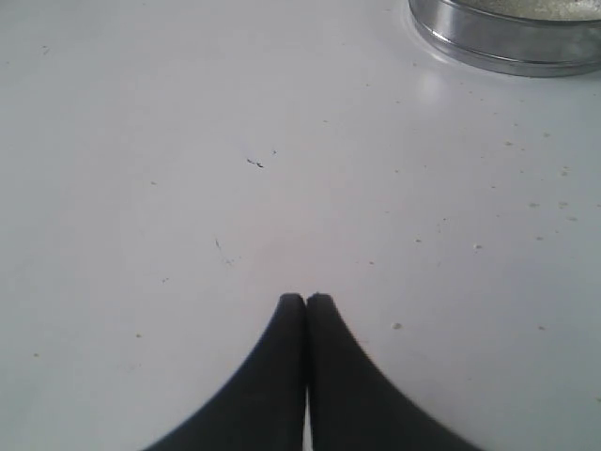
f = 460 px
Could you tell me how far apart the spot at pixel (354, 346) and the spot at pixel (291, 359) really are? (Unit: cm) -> About 1.2 cm, straight-line.
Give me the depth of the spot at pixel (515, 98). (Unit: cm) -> I'd say 35.0 cm.
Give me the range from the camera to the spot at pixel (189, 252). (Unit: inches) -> Estimated at 10.7 in.
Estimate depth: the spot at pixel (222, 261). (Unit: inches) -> Somewhere near 10.5 in.
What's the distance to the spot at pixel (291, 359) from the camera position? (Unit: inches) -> I'd say 3.3 in.
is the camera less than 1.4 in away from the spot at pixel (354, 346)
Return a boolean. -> false
